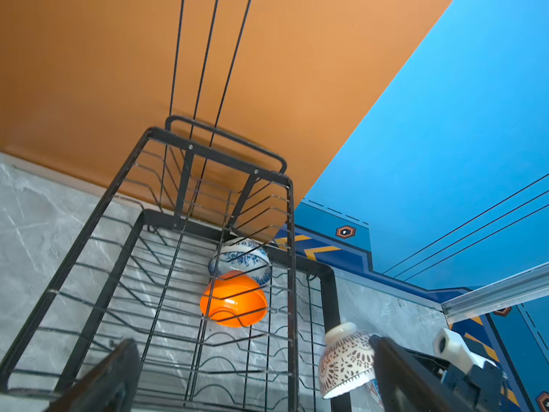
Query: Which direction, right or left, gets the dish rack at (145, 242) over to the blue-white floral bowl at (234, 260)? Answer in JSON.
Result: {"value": "right"}
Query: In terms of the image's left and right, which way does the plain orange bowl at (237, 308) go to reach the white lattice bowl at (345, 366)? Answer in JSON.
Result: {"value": "right"}
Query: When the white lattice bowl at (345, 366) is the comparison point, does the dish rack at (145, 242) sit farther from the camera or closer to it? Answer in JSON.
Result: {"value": "farther"}
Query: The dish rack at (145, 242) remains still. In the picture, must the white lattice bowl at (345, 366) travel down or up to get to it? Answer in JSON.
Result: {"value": "up"}
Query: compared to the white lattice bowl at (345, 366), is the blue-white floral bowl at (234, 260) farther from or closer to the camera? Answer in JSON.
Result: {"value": "farther"}
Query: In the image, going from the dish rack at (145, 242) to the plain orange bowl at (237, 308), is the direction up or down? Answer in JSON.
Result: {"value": "down"}
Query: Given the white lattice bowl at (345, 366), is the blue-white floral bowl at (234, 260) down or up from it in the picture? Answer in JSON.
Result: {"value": "up"}
